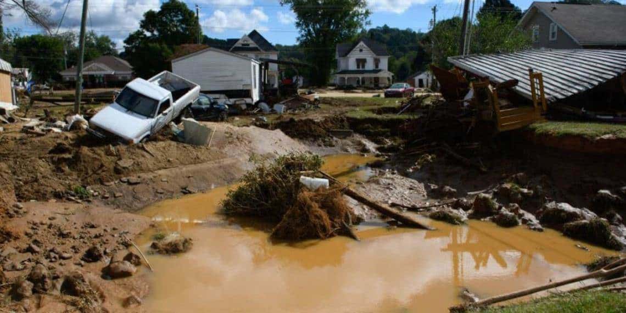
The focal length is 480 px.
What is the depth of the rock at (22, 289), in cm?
682.0
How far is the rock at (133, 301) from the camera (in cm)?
725.8
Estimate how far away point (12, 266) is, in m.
7.79
